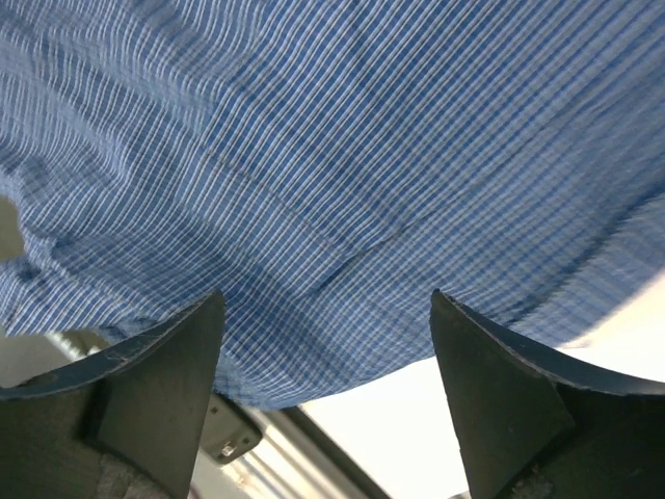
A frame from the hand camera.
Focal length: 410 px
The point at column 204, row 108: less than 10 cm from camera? No.
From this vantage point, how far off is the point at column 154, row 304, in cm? 28.1 cm.
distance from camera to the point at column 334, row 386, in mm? 291 mm.
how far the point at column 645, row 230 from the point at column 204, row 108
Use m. 0.256 m.
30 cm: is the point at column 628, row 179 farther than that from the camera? No.
